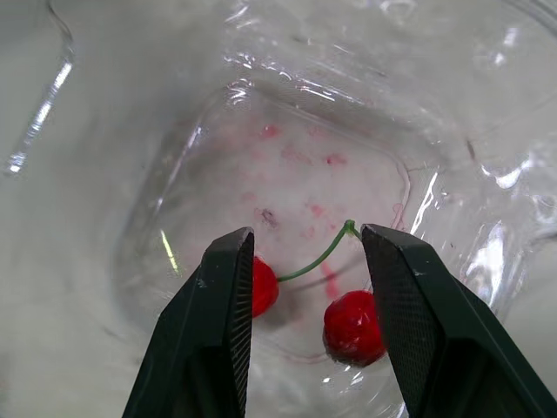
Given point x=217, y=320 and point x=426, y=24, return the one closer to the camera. point x=217, y=320
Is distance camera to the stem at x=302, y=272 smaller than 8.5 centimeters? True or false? false
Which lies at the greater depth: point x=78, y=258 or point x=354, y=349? point x=78, y=258
